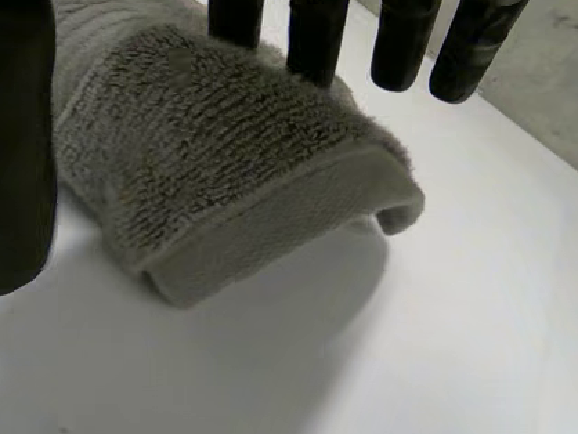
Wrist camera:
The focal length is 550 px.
<question>I'm trying to figure out if the surface at (414,109) or the surface at (339,311) is closer to the camera. Which?</question>
<answer>the surface at (339,311)</answer>
<question>For the surface at (445,255) and the surface at (472,107), whose distance to the camera is larger?</question>
<answer>the surface at (472,107)</answer>
<question>Determine the distance from the surface at (445,255) to the surface at (383,328). In mm, please.</question>
<answer>~100mm</answer>
